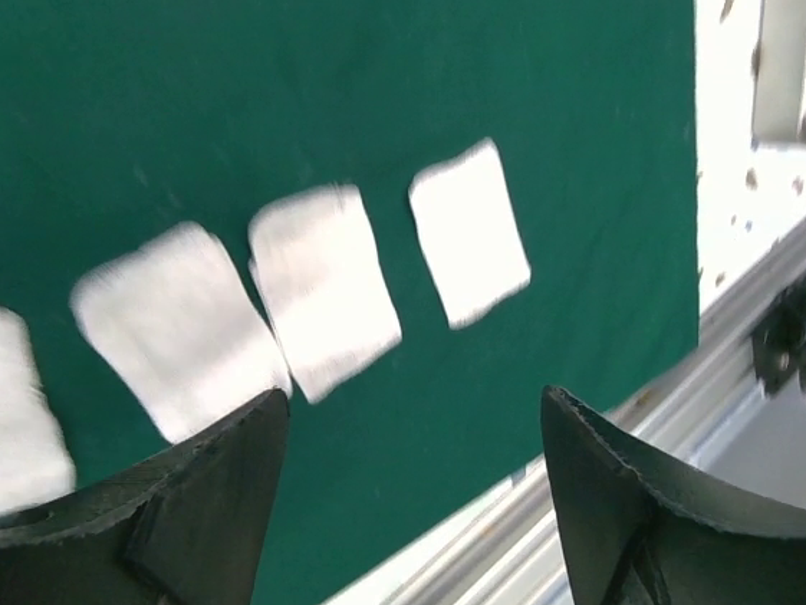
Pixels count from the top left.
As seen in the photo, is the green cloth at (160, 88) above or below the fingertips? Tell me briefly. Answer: The green cloth at (160, 88) appears above the fingertips in the photo.
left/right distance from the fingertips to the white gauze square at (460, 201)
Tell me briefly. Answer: Estimate: 0.015 meters to the right.
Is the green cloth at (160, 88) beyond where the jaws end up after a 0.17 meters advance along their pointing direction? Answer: No.
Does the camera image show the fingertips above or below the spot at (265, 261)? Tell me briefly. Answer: The fingertips appear below the spot at (265, 261) in the camera image.
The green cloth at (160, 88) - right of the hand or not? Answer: No.
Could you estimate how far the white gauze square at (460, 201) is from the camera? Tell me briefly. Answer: It's 0.240 meters away.
